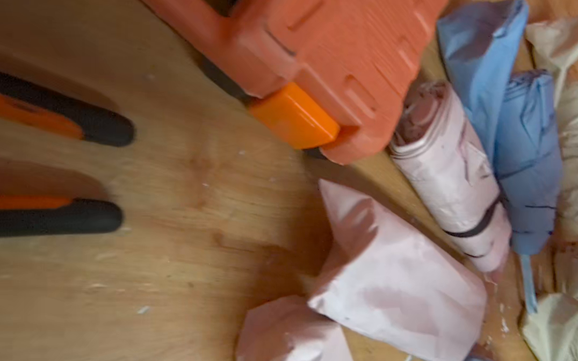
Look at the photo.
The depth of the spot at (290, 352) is 14.7 centimeters.
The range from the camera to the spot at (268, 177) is 20.8 centimeters.
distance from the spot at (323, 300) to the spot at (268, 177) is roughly 7.3 centimeters
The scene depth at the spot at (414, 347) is 21.4 centimeters.
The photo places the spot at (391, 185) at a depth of 25.9 centimeters.
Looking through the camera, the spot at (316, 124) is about 17.3 centimeters away.
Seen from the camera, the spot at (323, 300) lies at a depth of 16.8 centimeters.
